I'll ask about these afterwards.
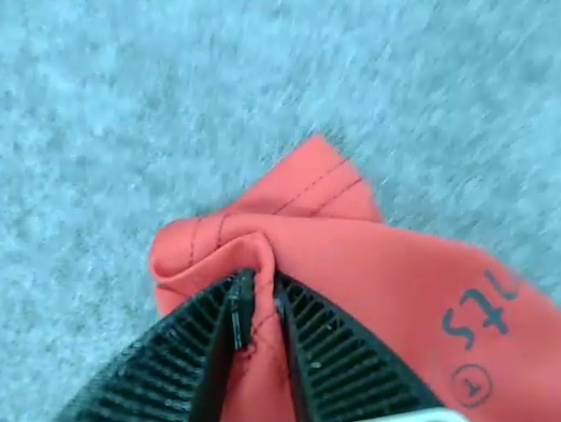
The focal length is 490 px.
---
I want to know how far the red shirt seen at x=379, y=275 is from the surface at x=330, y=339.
1.6 inches
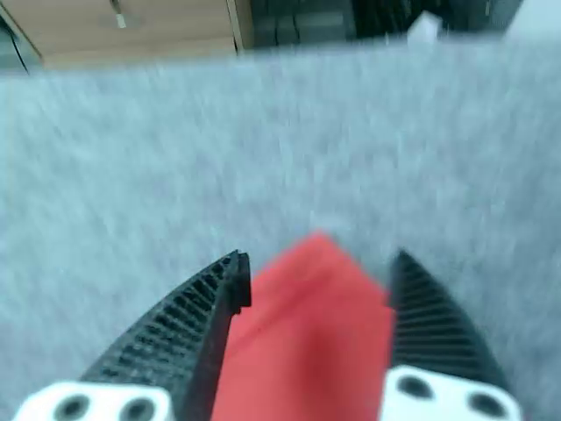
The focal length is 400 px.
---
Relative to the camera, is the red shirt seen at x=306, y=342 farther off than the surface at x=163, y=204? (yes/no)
No.
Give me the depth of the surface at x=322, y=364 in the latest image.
Depth: 5.7 inches.
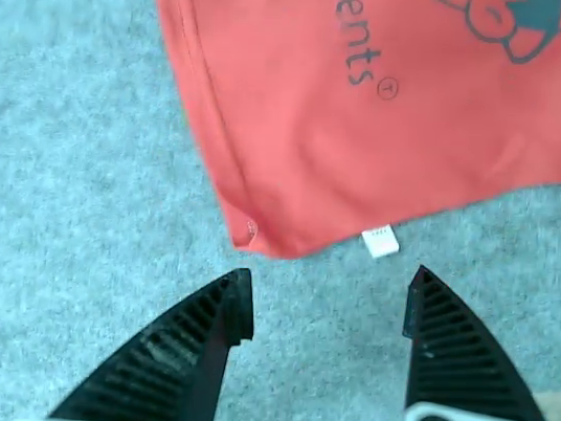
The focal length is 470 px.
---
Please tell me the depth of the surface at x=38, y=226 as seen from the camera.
I'd estimate 9.8 inches.
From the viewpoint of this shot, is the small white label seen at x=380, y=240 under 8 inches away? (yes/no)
No.
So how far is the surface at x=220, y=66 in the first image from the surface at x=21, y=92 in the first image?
It comes to 2.1 inches.
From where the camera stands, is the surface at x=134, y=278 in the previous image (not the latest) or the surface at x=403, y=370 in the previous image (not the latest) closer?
The closer one is the surface at x=403, y=370 in the previous image (not the latest).
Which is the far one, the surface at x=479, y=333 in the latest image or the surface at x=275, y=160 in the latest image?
Probably the surface at x=275, y=160 in the latest image.
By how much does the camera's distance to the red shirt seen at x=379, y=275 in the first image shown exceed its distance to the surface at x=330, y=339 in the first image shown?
Depth difference is 1.4 inches.
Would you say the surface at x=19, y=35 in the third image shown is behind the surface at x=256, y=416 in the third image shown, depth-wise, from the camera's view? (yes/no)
No.
